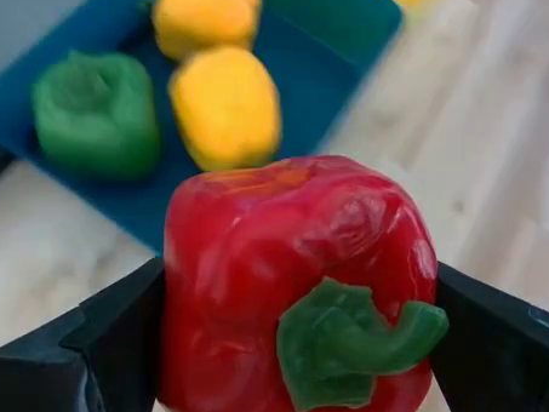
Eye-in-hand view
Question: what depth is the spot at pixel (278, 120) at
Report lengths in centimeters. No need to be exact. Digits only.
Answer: 26

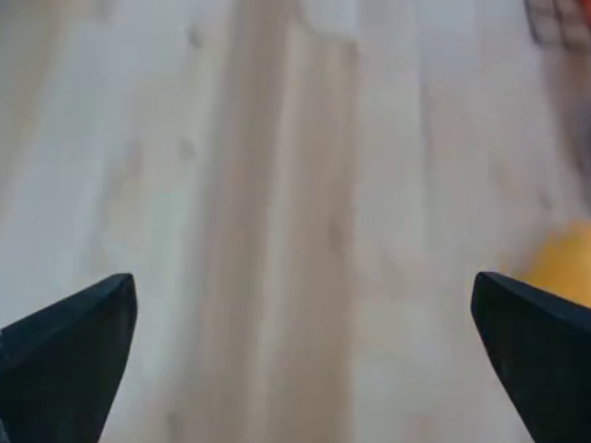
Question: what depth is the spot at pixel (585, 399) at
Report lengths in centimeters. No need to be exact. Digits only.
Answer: 8

